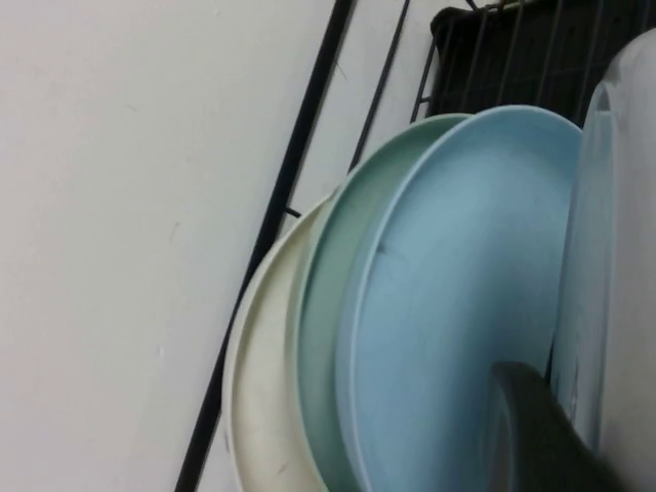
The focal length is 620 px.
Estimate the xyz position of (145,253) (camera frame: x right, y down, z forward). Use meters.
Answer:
(-0.095, 0.000, 0.329)

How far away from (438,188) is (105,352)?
7.45 inches

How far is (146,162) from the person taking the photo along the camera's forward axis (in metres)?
0.330

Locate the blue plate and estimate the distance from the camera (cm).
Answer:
(461, 286), 24.5 cm

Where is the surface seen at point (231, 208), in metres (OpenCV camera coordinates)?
(-0.055, -0.027, 0.363)

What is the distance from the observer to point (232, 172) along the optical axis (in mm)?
363

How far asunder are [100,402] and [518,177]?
228 mm

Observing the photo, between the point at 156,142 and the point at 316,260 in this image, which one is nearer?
the point at 316,260

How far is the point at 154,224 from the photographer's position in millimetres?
333

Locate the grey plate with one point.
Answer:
(611, 257)

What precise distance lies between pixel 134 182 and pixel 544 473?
286 millimetres

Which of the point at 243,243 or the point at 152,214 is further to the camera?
the point at 243,243

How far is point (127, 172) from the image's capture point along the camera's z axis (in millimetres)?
323

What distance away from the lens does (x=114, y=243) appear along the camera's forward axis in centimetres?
31.9

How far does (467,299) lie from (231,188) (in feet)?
0.562

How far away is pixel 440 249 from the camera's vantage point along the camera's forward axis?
239mm

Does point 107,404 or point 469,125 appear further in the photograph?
point 107,404

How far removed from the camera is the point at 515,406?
3.69 inches

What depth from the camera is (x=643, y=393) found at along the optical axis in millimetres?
98
